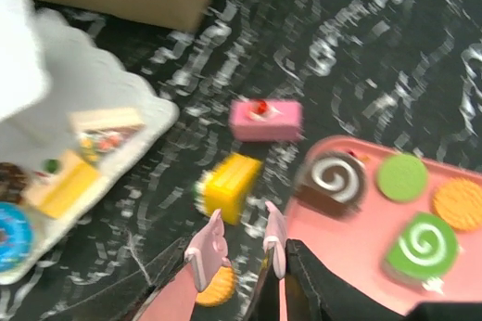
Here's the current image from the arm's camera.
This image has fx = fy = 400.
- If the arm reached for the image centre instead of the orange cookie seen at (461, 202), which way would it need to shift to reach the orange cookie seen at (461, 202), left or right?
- right
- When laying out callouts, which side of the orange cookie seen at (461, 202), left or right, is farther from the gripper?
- right
